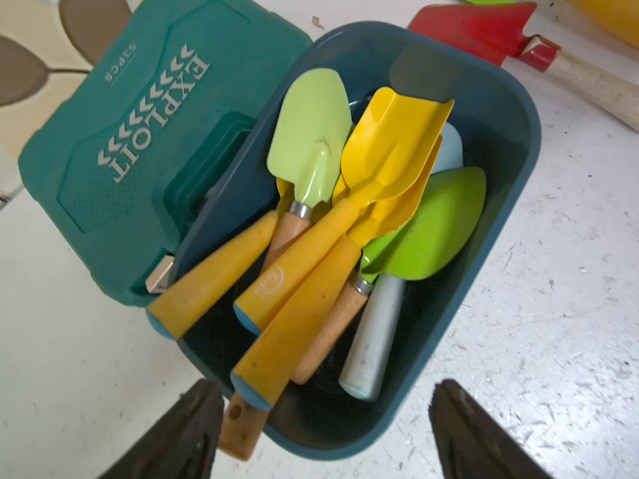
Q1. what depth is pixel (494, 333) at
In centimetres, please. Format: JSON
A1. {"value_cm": 20.4}

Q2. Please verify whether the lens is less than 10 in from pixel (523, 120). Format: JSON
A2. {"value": true}

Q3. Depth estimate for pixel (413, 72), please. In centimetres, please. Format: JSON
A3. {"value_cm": 20.5}

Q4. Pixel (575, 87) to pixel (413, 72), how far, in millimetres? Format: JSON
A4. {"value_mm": 124}

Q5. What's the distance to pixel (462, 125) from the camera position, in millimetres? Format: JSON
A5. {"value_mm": 210}

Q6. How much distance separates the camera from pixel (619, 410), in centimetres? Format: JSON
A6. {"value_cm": 18.1}

